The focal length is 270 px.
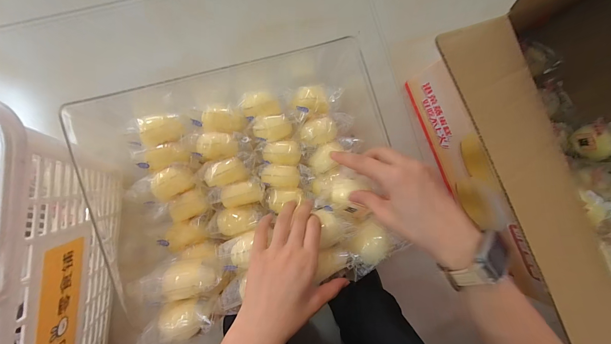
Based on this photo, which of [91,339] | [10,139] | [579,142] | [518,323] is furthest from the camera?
[579,142]

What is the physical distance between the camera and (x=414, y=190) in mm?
241

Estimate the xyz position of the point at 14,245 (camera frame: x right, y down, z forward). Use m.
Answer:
(-0.218, 0.055, 0.199)

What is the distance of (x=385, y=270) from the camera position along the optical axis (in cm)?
49.5

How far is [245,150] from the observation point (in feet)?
1.198

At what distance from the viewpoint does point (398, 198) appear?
24.7 cm

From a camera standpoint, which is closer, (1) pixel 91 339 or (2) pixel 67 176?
(2) pixel 67 176

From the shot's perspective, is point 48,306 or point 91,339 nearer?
point 48,306

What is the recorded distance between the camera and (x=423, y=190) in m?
0.245

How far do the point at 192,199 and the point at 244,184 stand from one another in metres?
0.075

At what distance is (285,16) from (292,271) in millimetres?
390

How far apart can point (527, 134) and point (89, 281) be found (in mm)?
547

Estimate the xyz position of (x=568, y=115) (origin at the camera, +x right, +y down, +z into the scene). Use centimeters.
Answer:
(44.4, -9.5, 45.0)

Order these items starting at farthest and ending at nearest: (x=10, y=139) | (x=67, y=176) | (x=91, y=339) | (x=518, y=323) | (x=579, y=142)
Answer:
(x=579, y=142) → (x=91, y=339) → (x=67, y=176) → (x=518, y=323) → (x=10, y=139)

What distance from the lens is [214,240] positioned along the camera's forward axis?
1.193 ft

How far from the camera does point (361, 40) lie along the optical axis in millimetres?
483

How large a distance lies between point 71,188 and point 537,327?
0.462 metres

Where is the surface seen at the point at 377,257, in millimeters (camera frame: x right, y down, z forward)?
(90, 107, 331)

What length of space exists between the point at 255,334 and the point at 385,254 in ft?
0.578

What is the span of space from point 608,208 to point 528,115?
0.552 ft

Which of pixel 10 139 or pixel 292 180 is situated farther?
pixel 292 180

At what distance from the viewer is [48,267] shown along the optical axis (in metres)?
0.250

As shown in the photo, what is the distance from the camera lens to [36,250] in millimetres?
233
